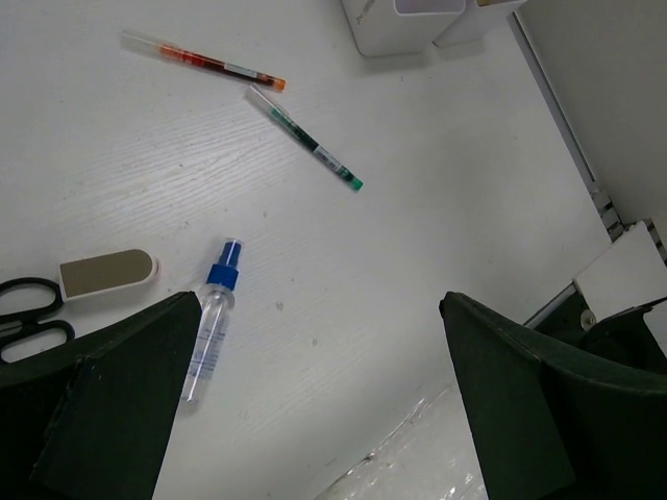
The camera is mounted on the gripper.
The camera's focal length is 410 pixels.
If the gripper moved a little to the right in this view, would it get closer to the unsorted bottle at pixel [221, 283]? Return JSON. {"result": "no"}
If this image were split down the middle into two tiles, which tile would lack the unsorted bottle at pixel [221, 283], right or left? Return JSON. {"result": "right"}
